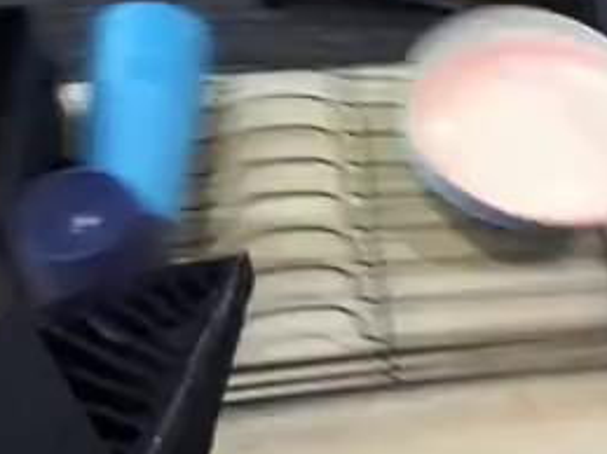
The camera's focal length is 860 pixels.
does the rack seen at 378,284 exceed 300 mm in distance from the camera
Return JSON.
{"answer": true}

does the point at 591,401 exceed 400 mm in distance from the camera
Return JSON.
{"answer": true}

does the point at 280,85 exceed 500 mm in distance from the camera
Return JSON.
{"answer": true}

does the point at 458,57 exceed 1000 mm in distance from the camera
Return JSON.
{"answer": false}

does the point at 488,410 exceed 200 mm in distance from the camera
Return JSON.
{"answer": true}

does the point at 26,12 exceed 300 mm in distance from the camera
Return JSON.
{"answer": true}

